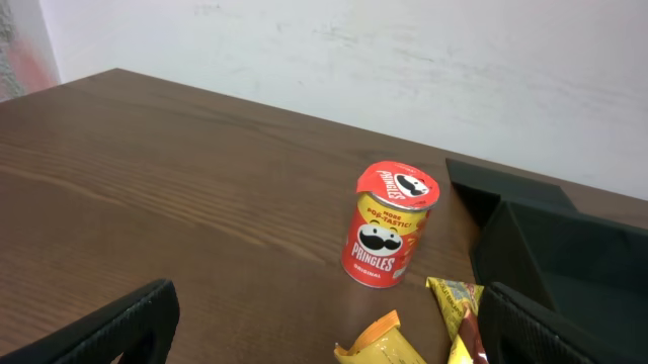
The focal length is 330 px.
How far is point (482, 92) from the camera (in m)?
0.56
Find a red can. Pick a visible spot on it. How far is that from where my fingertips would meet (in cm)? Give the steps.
Where the fingertips would meet: at (323, 298), depth ≈ 9.5 cm
Red can: at (393, 228), depth ≈ 26.9 cm
Ahead = object depth − fingertip depth = 26.9 − 9.5 = 17.4 cm
Right of the fingertips ≈ 5.6 cm
Down from the fingertips ≈ 0.3 cm
Total distance = √(ahead² + right² + down²) = √(17.4² + 5.6² + 0.3²) = 18.3 cm
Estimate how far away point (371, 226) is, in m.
0.28
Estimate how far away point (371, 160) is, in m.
0.53
